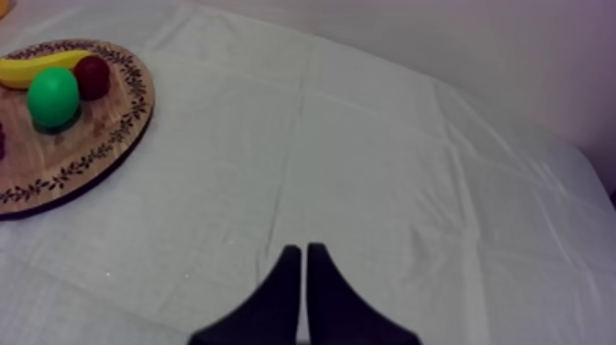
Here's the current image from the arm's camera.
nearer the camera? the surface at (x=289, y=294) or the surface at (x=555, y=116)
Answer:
The surface at (x=289, y=294)
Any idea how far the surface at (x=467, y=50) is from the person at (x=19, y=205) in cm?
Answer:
Not in the image
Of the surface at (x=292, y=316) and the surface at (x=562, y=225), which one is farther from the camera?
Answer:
The surface at (x=562, y=225)
